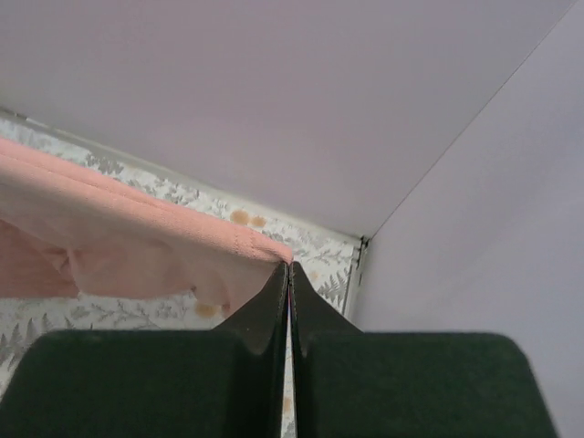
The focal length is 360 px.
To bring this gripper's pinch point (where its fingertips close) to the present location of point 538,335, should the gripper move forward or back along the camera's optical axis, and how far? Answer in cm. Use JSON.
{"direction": "forward", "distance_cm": 14.3}

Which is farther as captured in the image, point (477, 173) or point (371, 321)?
point (371, 321)

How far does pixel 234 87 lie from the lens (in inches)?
23.06

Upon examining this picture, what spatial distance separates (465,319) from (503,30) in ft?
1.137

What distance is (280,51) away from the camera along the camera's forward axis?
520 millimetres

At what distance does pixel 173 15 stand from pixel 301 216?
44.5 cm

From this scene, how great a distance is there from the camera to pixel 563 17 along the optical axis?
1.326ft

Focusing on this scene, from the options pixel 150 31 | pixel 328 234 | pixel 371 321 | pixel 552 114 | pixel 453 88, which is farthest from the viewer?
pixel 328 234

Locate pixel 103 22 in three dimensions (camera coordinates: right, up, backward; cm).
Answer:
(-29.4, 31.3, -55.2)

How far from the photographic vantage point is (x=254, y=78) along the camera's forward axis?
565 millimetres

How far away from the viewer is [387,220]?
0.743 meters

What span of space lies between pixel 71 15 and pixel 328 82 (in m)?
0.417

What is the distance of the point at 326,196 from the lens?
73.8 centimetres

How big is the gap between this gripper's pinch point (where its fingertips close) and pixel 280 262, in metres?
0.005

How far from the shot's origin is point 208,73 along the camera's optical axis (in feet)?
1.895

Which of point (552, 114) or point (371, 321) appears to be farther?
point (371, 321)

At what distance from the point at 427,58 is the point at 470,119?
0.384 feet

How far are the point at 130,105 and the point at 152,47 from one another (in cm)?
14.7

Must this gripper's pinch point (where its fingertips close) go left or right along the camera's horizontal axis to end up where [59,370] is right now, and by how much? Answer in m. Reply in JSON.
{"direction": "left", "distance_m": 0.019}

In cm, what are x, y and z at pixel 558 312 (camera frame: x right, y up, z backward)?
(21.3, -7.1, -28.3)

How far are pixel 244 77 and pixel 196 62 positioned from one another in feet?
0.260

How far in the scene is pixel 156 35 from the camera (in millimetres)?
548

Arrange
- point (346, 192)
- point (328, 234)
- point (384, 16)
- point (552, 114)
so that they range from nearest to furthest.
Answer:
1. point (552, 114)
2. point (384, 16)
3. point (346, 192)
4. point (328, 234)

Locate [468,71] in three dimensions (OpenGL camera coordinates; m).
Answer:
(0.236, 0.203, -0.475)

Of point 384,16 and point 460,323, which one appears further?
point 384,16

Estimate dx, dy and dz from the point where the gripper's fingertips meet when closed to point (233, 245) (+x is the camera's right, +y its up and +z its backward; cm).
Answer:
(-2.4, 0.9, -0.6)

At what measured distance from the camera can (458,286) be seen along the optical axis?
1.389 feet
